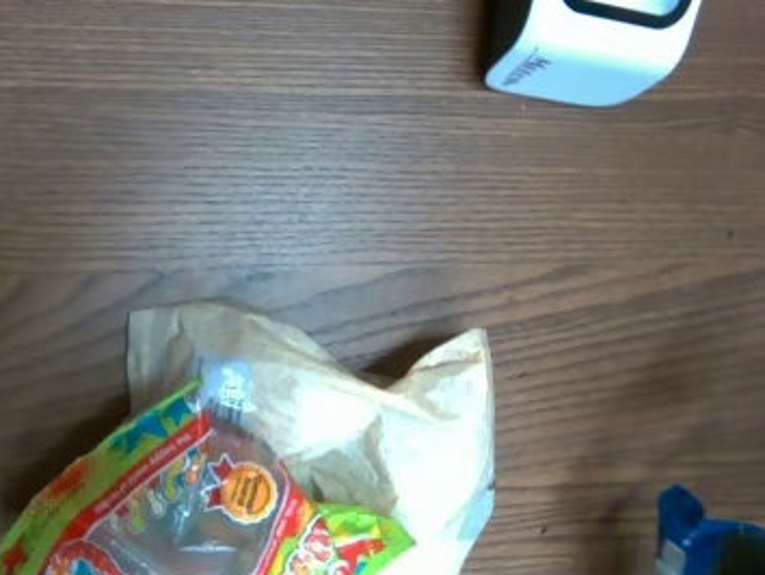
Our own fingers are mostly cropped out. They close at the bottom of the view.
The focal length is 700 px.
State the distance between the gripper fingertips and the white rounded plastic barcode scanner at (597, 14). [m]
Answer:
0.323 m.
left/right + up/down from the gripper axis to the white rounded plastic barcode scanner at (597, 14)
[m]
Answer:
0.129 m right, 0.057 m up.
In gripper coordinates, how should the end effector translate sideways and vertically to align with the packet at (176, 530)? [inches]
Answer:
2.4 in left, 5.3 in down.
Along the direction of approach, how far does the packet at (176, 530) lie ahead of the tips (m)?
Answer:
0.153 m.
